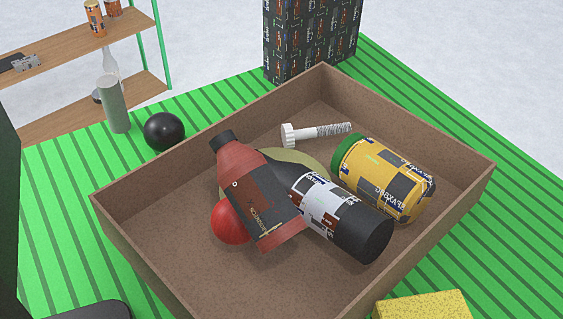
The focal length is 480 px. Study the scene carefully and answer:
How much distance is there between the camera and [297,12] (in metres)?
0.720

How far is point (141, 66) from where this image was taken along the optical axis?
2.228m

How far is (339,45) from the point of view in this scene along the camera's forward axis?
84.2 centimetres

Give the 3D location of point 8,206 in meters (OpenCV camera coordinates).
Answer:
(-0.265, 0.045, 0.464)

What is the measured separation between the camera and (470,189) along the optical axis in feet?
1.870

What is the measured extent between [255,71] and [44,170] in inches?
14.95

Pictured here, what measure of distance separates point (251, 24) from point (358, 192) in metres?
2.043

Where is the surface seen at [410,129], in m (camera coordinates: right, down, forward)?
(0.183, -0.043, 0.676)

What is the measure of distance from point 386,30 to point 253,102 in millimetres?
2000

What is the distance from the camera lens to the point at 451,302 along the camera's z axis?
0.507 metres

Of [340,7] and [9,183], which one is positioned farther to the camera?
[340,7]

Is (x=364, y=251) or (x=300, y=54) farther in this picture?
(x=300, y=54)

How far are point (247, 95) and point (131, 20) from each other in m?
1.291

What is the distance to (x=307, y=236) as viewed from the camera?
0.605 meters

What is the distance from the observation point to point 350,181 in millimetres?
614

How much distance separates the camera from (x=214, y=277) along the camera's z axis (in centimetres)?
56.2

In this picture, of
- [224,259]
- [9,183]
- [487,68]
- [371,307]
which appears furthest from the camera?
[487,68]

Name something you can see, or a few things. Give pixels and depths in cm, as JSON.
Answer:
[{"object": "bottle", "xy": [334, 211], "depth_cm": 53.5}, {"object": "ball", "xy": [163, 131], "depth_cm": 66.4}, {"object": "jar", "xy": [382, 177], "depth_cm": 58.2}]
